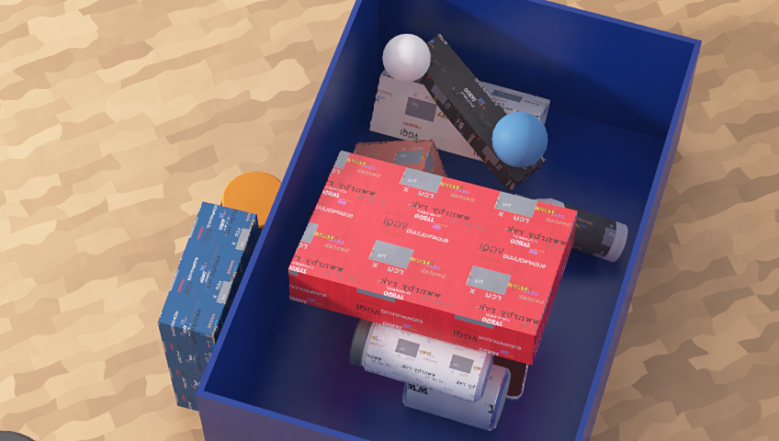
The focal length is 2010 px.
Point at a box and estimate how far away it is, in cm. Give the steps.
Position in the image: (204, 293)
Edge pixels: (172, 383), (233, 208)
Size in the image = √((233 - 172)² + (383 - 208)²) = 185 px
Real size ≈ 21.9 cm
Distance = focal length · real size / size in the image = 2010 · 21.9 / 185 = 237.9 cm
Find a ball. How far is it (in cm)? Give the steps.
Position in the image: (406, 58)
Edge pixels: (383, 57), (430, 57)
Size in the image = 430 - 383 = 47 px
Real size ≈ 5.5 cm
Distance = focal length · real size / size in the image = 2010 · 5.5 / 47 = 235.2 cm
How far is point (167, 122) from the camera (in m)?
2.54
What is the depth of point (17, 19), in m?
2.62
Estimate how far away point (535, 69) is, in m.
2.48
